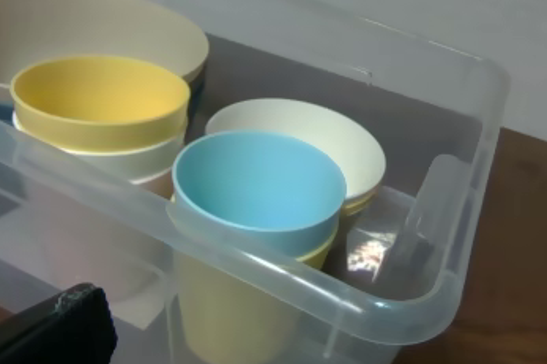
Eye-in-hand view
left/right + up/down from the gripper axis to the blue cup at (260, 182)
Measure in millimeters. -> left by 44, then down by 49
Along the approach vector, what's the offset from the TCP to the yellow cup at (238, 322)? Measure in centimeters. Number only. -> 6.3
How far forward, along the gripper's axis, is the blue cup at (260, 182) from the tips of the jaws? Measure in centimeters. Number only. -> 14.9
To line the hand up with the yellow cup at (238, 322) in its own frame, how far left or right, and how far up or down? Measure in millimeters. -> left by 38, then down by 57
